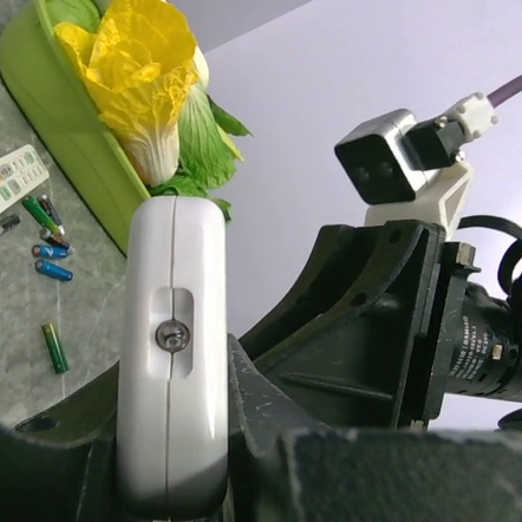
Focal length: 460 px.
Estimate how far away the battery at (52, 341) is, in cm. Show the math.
True size ≈ 4.2 cm
Endpoints: (47, 324), (63, 372)
Apparent size = √((63 − 47)² + (372 − 324)²) = 51 px
Distance from the camera = focal length × true size ÷ apparent size = 460 × 4.2 ÷ 51 = 37.9 cm
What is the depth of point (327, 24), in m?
0.84
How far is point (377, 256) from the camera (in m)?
0.20
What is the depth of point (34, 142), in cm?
48.0
